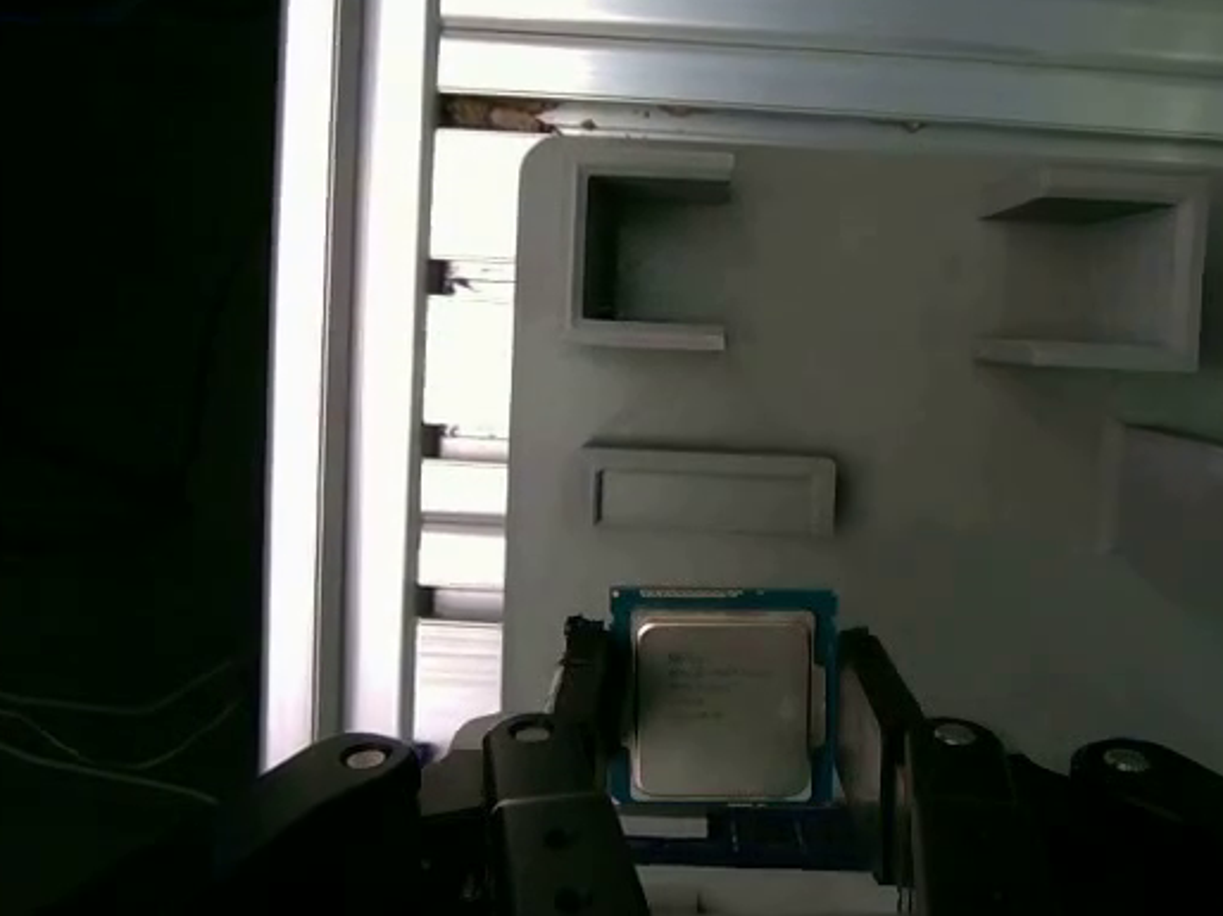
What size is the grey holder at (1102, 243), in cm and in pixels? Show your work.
True size ≈ 3.9 cm
Edges: (1086, 366), (1096, 166)
Size in pixels = √((1096 − 1086)² + (366 − 166)²) = 200 px
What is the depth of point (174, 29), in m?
1.032
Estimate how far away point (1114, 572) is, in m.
0.225
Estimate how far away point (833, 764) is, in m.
0.153
